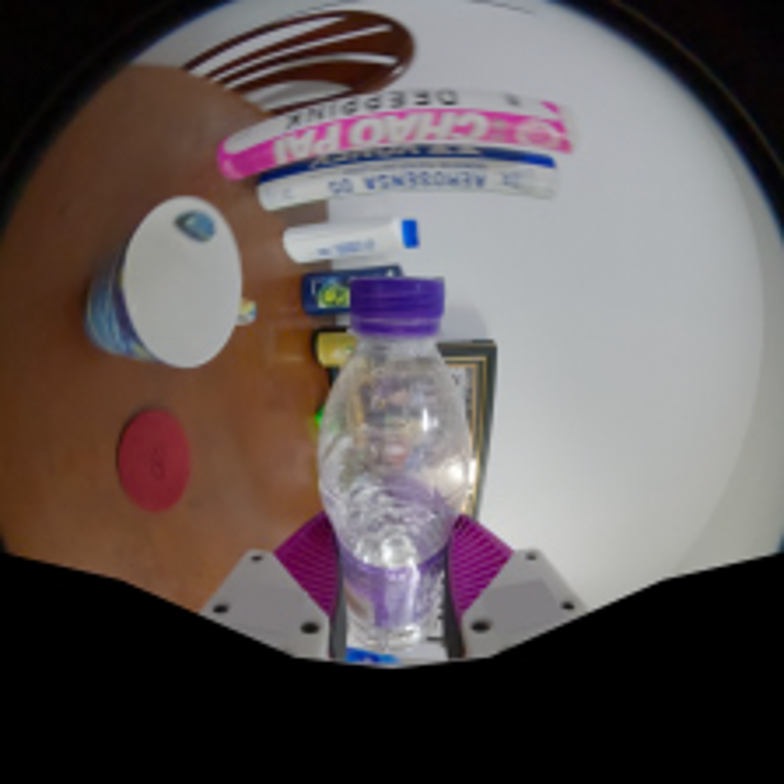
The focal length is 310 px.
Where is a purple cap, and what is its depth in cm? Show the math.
Location: (397, 299)
Edges: (397, 278), (397, 334)
Size in the image = 334 − 278 = 56 px
Actual size ≈ 1.7 cm
Distance = focal length × actual size ÷ size in the image = 310 × 1.7 ÷ 56 = 9.4 cm
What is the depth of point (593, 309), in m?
0.57
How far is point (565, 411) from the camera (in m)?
0.67
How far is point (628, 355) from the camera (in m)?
0.59
